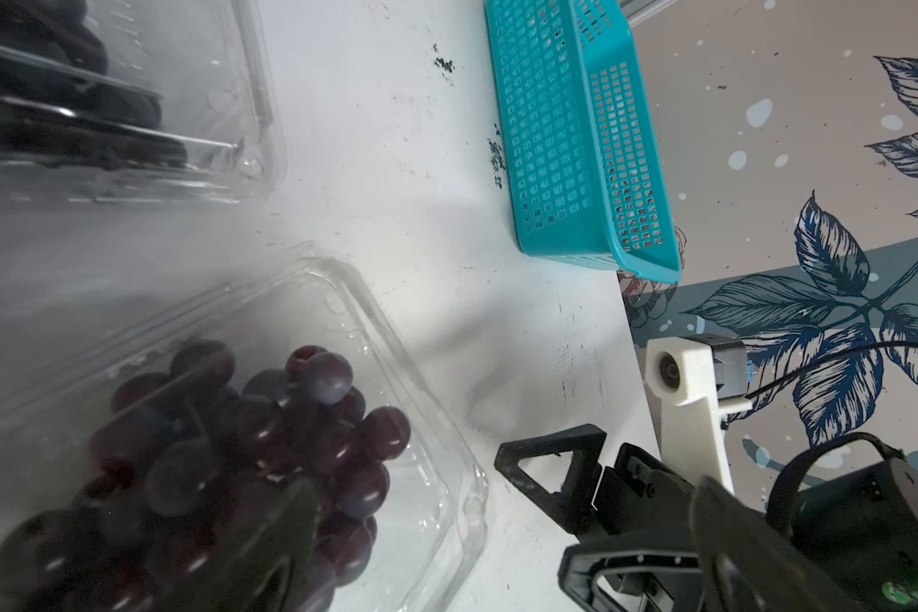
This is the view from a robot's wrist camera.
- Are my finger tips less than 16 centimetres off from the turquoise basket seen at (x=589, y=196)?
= no
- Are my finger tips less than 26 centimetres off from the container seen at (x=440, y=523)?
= yes
